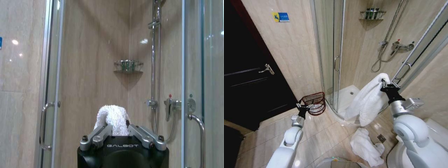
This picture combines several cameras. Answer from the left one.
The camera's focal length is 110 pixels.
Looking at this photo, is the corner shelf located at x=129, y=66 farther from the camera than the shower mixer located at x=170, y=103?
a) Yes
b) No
a
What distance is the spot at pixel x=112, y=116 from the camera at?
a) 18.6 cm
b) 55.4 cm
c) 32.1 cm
a
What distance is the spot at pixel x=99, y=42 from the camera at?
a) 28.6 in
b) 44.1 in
b
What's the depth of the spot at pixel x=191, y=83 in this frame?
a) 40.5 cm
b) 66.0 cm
a
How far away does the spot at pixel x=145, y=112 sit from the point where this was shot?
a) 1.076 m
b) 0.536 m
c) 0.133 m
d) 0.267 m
a
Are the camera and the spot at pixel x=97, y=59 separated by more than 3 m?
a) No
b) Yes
a
